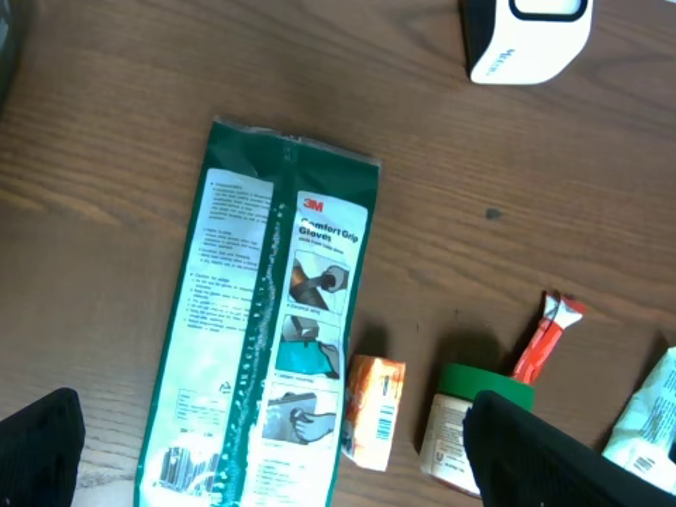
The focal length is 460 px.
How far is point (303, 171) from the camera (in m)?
0.350
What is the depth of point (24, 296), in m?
0.348
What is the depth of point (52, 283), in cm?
35.3
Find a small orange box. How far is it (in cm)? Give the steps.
Position in the image: (375, 373)
Edges: (359, 465), (380, 357)
Span in pixels = sqrt((380 - 359)^2 + (465 - 357)^2) = 110 px
Physical span ≈ 7.5 cm
Distance from the camera = focal length * physical span / span in pixels = 460 * 7.5 / 110 = 31.4 cm
